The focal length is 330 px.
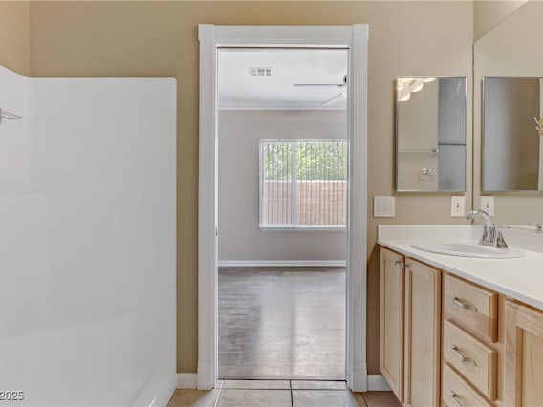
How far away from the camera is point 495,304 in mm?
1032

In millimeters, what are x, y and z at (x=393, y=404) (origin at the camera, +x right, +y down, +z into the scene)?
(684, 1130, 1869)

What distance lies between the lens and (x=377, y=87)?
6.54ft

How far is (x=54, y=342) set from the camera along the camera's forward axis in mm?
1989

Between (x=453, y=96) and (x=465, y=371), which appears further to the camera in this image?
(x=453, y=96)

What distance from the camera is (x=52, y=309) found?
6.56ft

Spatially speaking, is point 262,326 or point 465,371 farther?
point 262,326

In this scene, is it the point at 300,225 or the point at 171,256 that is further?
the point at 300,225

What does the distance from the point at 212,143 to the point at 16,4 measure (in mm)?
1344

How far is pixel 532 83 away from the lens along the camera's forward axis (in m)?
1.62

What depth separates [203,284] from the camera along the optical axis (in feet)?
6.55

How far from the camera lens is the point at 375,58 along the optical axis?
1988 mm

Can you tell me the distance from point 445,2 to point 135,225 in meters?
2.28

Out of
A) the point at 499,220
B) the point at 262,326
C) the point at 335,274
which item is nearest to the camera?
the point at 499,220

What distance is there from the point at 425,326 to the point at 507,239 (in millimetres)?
753

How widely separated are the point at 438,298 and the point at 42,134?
7.41ft

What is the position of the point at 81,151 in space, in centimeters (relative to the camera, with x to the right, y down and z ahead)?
(-112, -31, 198)

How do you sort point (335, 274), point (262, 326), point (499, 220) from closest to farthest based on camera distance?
point (499, 220) < point (262, 326) < point (335, 274)

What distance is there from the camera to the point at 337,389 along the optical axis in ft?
6.60

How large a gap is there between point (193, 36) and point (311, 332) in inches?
94.6

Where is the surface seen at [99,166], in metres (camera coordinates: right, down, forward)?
(-1.01, -0.22, 1.98)

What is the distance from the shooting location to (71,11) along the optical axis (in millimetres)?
1996

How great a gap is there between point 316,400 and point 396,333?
1.99ft
